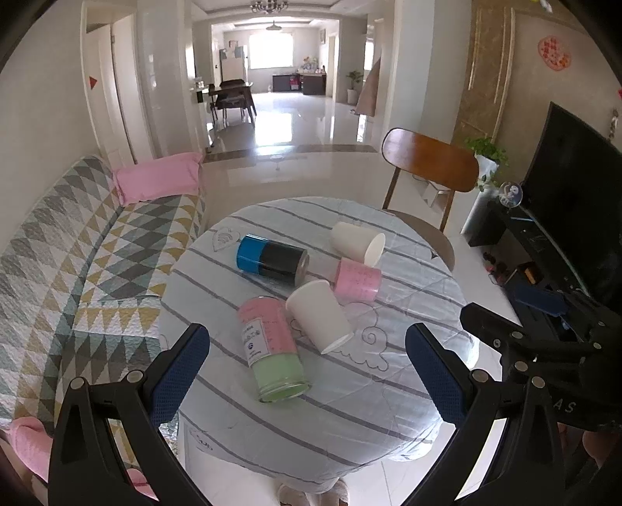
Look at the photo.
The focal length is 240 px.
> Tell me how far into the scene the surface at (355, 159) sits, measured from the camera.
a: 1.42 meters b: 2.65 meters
b
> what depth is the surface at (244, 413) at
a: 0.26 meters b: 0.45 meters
a
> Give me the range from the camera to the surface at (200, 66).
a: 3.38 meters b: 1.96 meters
a
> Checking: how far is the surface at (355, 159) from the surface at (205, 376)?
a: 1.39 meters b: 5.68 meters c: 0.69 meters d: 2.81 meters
d
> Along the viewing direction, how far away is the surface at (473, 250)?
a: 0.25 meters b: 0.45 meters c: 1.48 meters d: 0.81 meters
c
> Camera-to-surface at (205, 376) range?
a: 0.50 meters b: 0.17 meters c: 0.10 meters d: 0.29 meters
d
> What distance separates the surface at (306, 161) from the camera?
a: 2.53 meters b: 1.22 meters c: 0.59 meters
a
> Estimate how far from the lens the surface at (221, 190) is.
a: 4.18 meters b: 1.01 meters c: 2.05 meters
c
